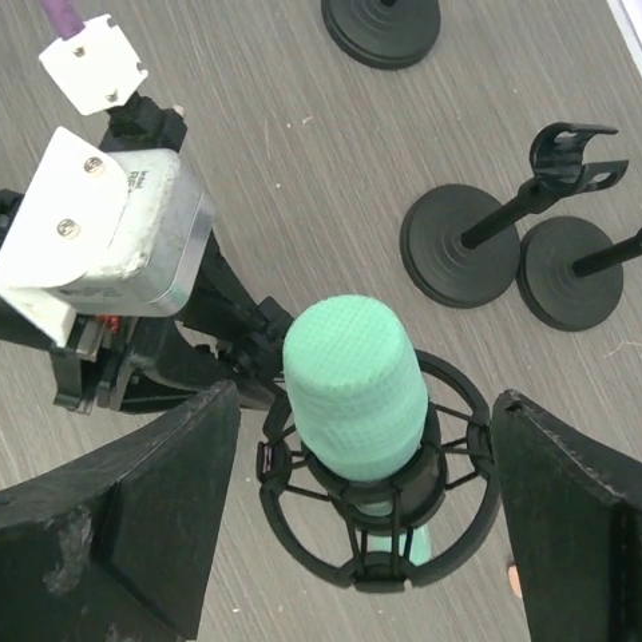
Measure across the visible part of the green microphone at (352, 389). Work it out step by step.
True size ~ 4.0 cm
Endpoints: (291, 410), (419, 368)
Size in pixels = sqrt((419 - 291)**2 + (410 - 368)**2) = 135 px
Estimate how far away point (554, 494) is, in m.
0.097
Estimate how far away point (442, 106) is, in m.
0.537
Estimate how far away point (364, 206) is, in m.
0.503
